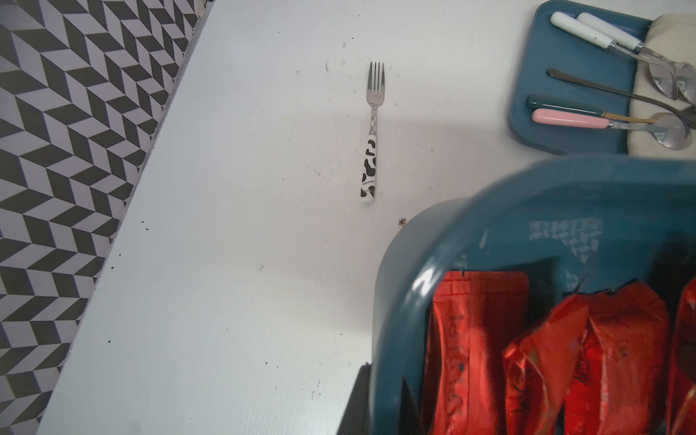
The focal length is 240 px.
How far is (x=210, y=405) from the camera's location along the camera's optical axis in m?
0.257

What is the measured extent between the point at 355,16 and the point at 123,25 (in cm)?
31.9

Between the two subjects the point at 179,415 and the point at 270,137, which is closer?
the point at 179,415

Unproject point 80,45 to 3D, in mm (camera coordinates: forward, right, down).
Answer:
(284, -332, -202)

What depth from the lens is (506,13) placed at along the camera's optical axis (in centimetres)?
37.3

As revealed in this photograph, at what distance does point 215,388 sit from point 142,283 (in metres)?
0.153

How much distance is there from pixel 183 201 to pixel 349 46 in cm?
31.8

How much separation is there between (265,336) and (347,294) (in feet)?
0.333

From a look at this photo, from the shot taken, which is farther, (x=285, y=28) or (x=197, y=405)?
(x=285, y=28)

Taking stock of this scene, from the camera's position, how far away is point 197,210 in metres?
0.315

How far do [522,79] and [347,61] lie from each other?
0.809 ft

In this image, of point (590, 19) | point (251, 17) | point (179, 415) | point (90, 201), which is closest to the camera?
point (179, 415)

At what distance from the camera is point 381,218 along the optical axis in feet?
0.966

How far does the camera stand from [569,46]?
0.348 m

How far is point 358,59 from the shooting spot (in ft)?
1.184

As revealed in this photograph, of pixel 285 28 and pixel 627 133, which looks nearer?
pixel 627 133

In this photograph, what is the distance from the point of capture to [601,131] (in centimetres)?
31.1

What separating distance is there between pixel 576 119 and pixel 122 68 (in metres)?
0.593

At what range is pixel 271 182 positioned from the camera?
0.317 meters

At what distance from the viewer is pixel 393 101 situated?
1.111 feet

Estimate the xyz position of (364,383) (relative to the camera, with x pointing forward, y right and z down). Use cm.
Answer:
(7.5, 0.0, 4.4)

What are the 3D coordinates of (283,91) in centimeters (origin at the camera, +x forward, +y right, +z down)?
(35.3, -11.9, -19.0)

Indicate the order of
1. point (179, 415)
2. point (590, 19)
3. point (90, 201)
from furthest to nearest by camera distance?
point (590, 19) > point (90, 201) > point (179, 415)
